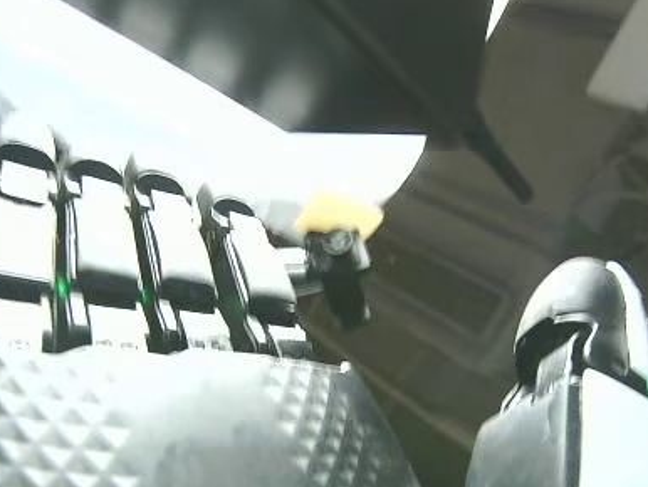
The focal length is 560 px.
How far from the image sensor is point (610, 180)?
2185mm

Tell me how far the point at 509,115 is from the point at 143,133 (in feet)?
6.68

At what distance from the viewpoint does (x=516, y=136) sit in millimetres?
2282

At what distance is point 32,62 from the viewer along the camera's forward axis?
412mm

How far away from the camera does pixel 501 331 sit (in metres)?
2.32

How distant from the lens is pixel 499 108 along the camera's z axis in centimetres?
229.5

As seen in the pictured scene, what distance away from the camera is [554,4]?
220.5 cm

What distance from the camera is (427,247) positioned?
2.34 metres

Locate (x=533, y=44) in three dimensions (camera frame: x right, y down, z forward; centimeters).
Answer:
(79.0, -74.5, 224.3)

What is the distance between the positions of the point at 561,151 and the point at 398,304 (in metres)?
0.87

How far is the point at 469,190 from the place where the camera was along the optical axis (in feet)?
7.52

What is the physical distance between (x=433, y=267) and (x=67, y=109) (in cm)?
202.6

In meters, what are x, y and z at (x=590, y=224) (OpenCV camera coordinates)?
(1.039, -0.072, 2.227)

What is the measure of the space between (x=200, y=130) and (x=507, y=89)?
2.01m

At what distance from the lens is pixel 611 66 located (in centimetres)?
210.2

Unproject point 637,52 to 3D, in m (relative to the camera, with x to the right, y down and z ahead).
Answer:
(1.095, -0.661, 2.061)
